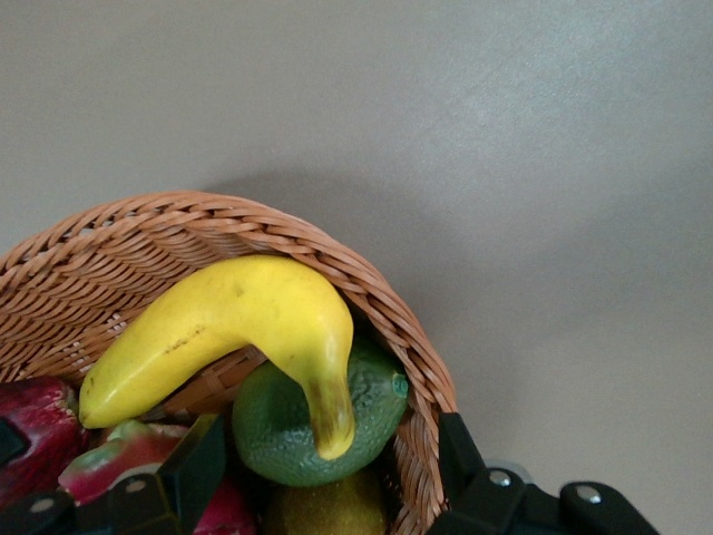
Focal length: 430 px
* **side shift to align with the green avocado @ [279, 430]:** 2.1 cm to the left
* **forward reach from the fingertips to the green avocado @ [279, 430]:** 0.5 cm
